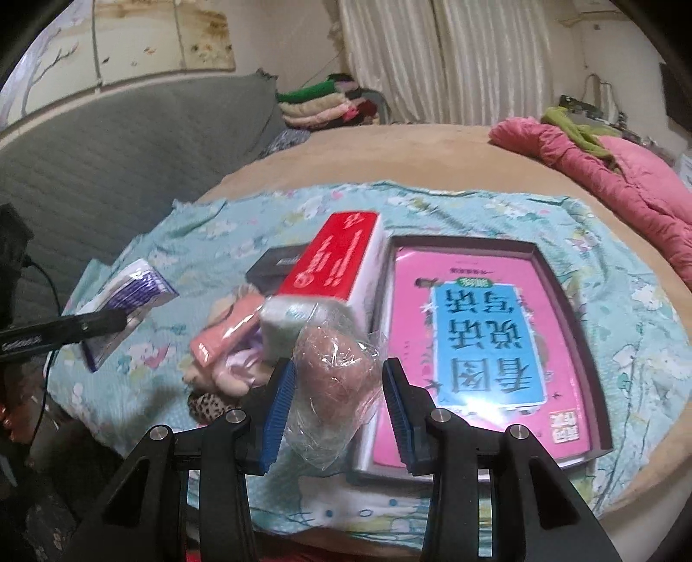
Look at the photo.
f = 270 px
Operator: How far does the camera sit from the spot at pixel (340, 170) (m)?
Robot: Roughly 0.753 m.
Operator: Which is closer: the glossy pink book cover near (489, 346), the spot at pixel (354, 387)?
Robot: The spot at pixel (354, 387).
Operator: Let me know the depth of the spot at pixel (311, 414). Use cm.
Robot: The spot at pixel (311, 414) sits about 11.4 cm away.
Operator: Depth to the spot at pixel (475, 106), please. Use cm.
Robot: Maybe 194.8 cm.
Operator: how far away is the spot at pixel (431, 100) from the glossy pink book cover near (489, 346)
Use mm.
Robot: 2802 mm
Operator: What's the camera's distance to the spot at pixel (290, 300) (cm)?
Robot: Roughly 21.3 cm from the viewpoint.
